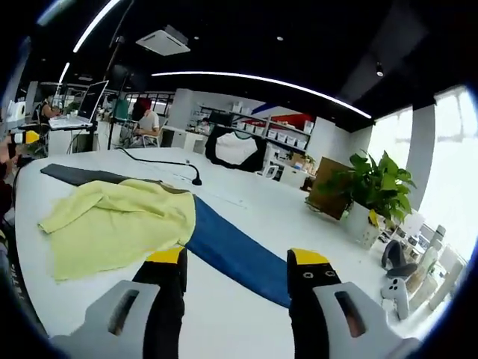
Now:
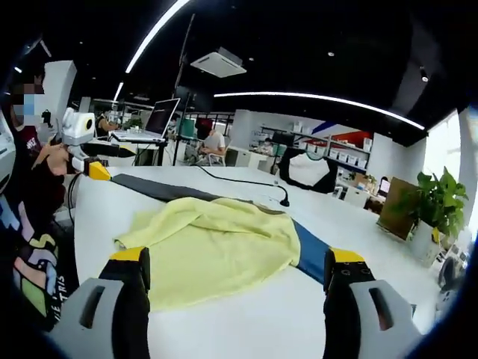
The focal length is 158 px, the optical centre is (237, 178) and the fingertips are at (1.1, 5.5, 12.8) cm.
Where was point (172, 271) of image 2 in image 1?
[73, 249]
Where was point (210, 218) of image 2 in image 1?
[111, 199]
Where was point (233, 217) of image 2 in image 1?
[133, 197]
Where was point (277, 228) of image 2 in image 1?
[174, 207]
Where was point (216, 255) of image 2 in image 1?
[111, 233]
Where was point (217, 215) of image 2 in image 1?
[119, 196]
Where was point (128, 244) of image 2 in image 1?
[47, 227]
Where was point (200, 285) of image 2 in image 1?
[92, 259]
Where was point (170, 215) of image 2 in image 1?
[79, 199]
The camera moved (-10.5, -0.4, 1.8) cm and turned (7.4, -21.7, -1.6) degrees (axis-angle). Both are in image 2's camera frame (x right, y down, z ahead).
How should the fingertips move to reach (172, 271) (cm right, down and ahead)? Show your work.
In image 1: (73, 249)
Lens distortion: too large to triangulate
Depth: about 17.1 cm
Right of the camera: about -8.7 cm
Down from the camera: about 12.3 cm
Offset = (right, down, depth) - fingertips = (-8.7, 12.3, 17.1) - (1.1, 5.5, 12.8) = (-9.8, 6.8, 4.3) cm
Would the fingertips close on that exact spot? no
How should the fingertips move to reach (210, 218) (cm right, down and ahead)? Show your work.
In image 1: (111, 199)
Lens distortion: too large to triangulate
Depth: about 32.0 cm
Right of the camera: about -5.7 cm
Down from the camera: about 8.2 cm
Offset = (right, down, depth) - fingertips = (-5.7, 8.2, 32.0) - (1.1, 5.5, 12.8) = (-6.8, 2.7, 19.2) cm
Would the fingertips close on that exact spot? no
